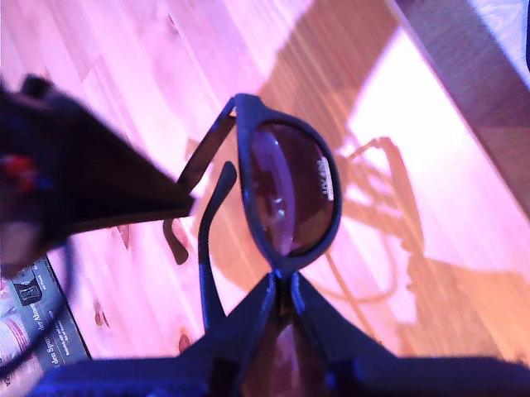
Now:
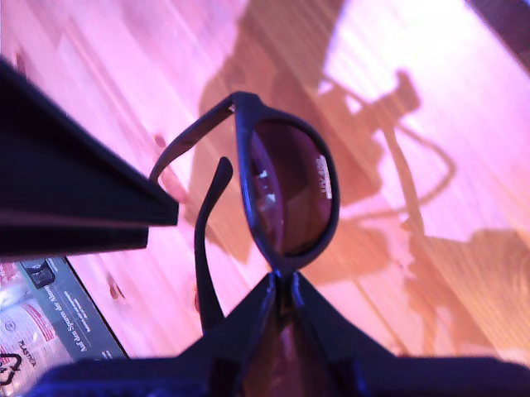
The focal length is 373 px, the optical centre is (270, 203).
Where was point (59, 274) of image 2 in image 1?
[46, 293]
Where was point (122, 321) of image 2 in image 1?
[102, 349]
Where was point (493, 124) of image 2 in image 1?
[484, 233]
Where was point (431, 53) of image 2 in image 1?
[434, 160]
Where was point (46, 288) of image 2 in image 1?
[32, 306]
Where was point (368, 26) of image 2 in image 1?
[379, 126]
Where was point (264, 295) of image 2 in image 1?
on the gripper
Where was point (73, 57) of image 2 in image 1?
[97, 92]
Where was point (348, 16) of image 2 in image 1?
[362, 112]
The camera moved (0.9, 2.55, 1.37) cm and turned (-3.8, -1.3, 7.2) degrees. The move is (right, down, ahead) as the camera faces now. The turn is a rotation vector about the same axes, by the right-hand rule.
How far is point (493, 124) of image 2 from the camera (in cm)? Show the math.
In image 1: (484, 233)
Lens distortion: small
Corrected for the turn = (484, 233) rotated by (3.8, 1.3, -7.2) degrees = (496, 181)
Shift in y = 181 − 124 = 57 px
Pixels from centre = 181 − 203 = -22 px
Depth = (focal length × move down − pixels from centre × move ahead) ÷ shift = (373 × 2.55 − (-22) × 1.37) ÷ 57 = (951.15 − (-30.14)) ÷ 57 = 981.29 ÷ 57 = 17.2 cm
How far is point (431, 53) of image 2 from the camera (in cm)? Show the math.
In image 1: (434, 160)
Lens distortion: small
Corrected for the turn = (434, 160) rotated by (3.8, 1.3, -7.2) degrees = (438, 113)
Shift in y = 113 − 53 = 60 px
Pixels from centre = 113 − 203 = -90 px
Depth = (focal length × move down − pixels from centre × move ahead) ÷ shift = (373 × 2.55 − (-90) × 1.37) ÷ 60 = (951.15 − (-123.3)) ÷ 60 = 1074.45 ÷ 60 = 17.9 cm
